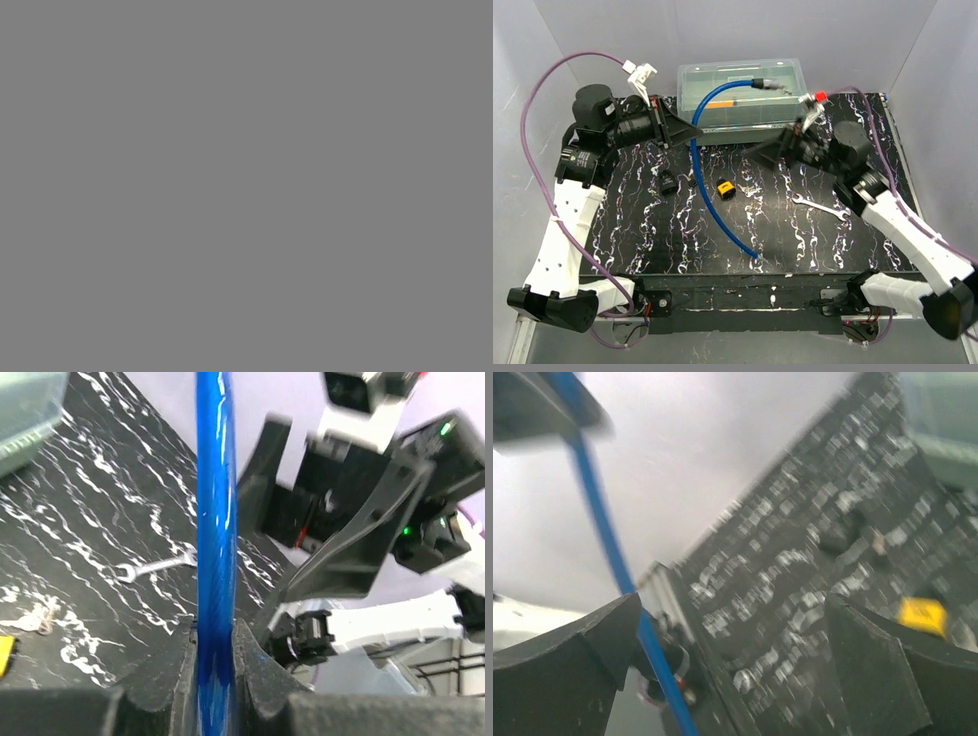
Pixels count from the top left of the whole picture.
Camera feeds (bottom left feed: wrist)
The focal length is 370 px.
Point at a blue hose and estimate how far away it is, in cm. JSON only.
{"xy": [215, 500], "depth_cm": 11.3}
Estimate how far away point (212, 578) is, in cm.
11.6
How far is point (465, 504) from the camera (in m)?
0.671
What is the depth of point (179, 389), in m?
0.816
